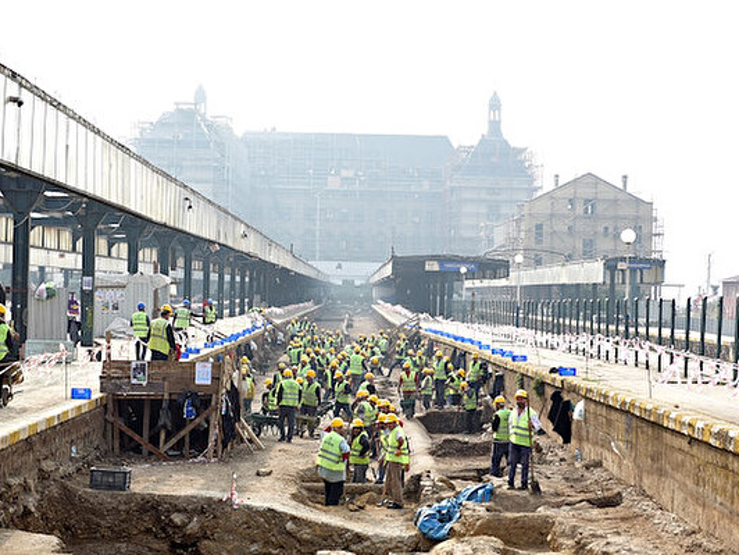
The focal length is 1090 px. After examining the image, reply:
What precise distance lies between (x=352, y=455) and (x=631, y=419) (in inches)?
195

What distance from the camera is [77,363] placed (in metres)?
27.7

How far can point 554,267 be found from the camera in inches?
2704

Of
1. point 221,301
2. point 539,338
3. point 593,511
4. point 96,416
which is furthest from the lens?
point 221,301

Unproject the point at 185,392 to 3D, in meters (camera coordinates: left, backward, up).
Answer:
(3.42, -20.17, -2.14)

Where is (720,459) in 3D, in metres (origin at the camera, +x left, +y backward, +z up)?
(-4.32, -13.38, -2.24)

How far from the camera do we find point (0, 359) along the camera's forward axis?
56.6 feet

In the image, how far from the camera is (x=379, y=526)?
16.3m

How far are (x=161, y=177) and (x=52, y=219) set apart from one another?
17.1 ft

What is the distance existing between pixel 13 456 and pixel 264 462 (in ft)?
22.7

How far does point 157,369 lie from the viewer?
20110mm

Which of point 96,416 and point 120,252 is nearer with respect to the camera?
point 96,416

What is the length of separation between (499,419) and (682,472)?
178 inches

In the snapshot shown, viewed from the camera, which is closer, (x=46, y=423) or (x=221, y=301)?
(x=46, y=423)

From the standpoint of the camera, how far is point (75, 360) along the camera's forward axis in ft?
93.6

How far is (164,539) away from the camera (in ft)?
52.3

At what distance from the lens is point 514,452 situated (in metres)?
17.9

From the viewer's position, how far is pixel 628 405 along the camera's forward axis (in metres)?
18.0

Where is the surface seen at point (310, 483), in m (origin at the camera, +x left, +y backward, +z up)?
(1.07, -19.61, -3.71)

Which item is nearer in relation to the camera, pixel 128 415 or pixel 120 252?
pixel 128 415

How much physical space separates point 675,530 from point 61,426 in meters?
9.27

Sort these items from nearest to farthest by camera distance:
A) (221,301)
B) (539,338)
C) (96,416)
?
1. (96,416)
2. (539,338)
3. (221,301)

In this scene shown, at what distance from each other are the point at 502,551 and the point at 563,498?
4.04m
